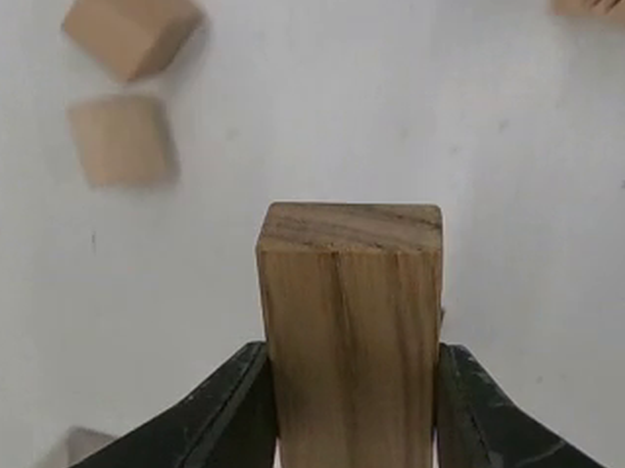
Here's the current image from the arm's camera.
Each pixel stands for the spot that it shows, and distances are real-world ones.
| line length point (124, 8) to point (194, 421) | 0.19 metres |
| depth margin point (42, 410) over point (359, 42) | 0.10 metres |
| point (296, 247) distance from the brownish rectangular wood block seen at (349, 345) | 0.02 metres |
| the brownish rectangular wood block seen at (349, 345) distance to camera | 0.13 metres |
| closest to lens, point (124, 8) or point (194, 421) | point (194, 421) |
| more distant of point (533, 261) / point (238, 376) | point (533, 261) |
